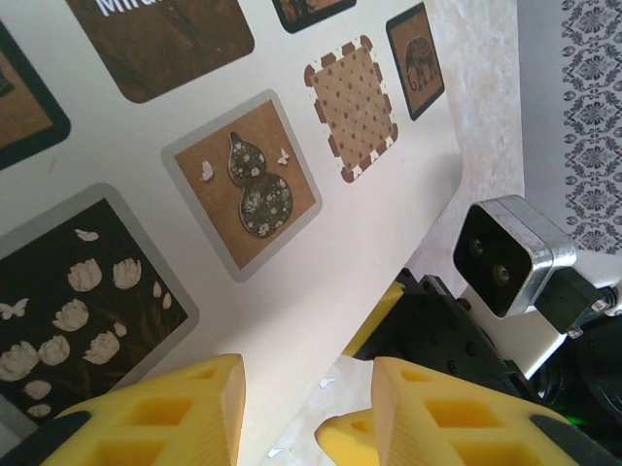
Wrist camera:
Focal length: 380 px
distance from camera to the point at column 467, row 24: 39.3cm
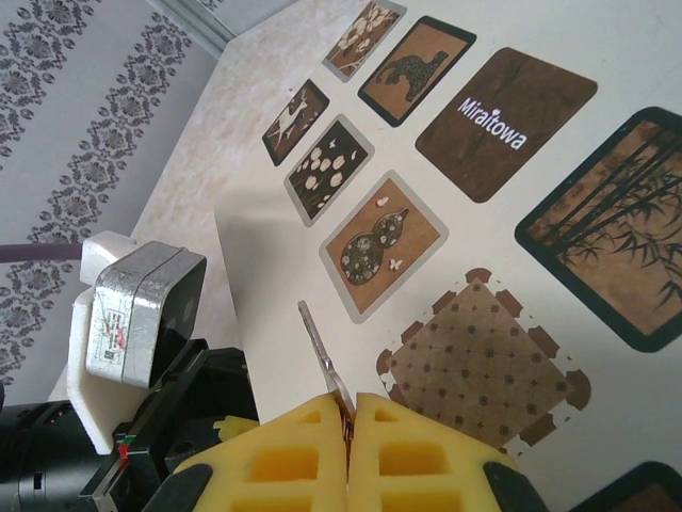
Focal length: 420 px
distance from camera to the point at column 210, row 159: 51.1cm
